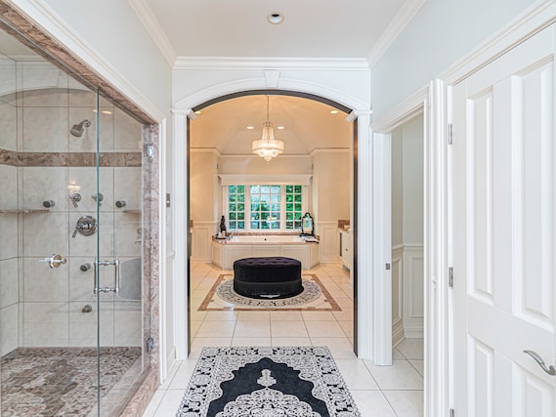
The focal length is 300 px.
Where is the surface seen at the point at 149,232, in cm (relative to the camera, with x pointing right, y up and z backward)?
(-106, -20, -241)

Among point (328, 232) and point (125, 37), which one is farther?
point (328, 232)

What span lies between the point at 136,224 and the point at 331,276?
14.4 ft

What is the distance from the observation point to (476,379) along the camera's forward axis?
1.48m

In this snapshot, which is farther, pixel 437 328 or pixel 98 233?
pixel 98 233

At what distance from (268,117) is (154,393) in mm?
5241

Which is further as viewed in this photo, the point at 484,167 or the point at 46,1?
the point at 484,167

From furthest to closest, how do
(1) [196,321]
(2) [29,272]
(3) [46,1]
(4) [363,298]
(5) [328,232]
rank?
(5) [328,232]
(1) [196,321]
(4) [363,298]
(2) [29,272]
(3) [46,1]

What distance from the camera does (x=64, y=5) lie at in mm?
1208

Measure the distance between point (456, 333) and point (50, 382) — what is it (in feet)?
8.91

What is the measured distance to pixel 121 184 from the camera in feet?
7.96

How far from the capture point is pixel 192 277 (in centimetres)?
576

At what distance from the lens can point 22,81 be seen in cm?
198

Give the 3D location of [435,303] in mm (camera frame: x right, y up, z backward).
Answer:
(918, -555, -1797)

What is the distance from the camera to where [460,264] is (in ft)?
5.21

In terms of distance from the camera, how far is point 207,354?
2.89 metres

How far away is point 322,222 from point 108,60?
20.0 ft

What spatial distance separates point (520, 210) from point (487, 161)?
0.28 m

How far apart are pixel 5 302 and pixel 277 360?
7.15ft

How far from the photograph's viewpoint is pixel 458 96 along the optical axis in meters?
1.58

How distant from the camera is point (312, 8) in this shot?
6.78 feet

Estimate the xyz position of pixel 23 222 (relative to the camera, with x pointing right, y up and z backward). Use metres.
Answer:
(-1.92, -0.10, -2.18)

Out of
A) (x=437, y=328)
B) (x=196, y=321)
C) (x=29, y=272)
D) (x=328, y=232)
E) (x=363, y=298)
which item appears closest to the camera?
(x=437, y=328)
